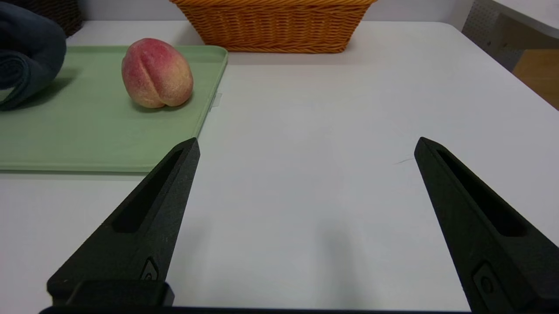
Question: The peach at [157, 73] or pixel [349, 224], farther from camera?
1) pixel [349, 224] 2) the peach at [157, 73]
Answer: 2)

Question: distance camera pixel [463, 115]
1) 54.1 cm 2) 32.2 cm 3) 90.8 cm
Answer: 2)

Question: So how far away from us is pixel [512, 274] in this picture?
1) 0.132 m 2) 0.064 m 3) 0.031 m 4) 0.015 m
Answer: 2)

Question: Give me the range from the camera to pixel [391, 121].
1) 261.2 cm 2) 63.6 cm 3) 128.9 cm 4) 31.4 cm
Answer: 4)

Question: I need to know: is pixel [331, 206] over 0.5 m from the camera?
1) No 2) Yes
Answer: 1)

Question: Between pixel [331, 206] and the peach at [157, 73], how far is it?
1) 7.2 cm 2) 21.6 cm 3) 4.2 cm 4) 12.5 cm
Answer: 2)

